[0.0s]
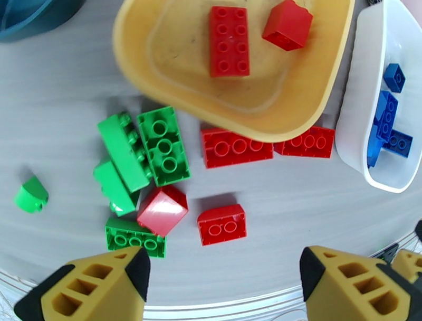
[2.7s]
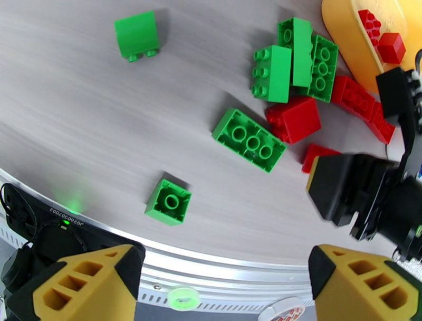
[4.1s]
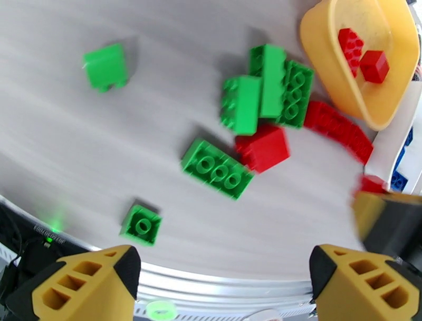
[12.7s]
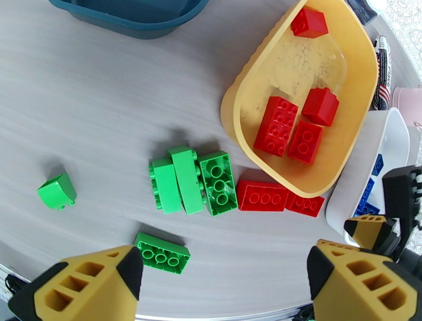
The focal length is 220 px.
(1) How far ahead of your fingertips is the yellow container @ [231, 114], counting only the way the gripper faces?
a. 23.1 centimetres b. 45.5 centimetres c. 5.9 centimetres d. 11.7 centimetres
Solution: d.
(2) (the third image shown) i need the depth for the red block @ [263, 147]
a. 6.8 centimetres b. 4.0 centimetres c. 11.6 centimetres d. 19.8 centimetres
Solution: d.
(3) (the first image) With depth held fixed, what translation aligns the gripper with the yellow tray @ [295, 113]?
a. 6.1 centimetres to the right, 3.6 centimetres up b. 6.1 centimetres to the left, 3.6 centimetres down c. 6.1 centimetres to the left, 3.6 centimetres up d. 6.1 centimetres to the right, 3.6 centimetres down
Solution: a.
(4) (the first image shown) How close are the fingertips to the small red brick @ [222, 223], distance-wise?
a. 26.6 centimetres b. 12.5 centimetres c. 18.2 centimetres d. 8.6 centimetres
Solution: b.
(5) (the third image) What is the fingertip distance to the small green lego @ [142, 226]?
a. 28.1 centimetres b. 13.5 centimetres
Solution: b.
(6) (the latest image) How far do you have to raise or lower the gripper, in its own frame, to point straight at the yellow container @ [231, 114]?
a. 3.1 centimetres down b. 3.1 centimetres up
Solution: b.
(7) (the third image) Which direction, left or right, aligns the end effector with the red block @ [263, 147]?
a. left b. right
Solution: b.
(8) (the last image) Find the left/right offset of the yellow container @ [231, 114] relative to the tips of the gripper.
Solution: 0.9 centimetres to the right.
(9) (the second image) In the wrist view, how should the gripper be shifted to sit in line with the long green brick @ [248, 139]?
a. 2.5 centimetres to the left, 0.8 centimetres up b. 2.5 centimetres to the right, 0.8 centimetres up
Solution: b.
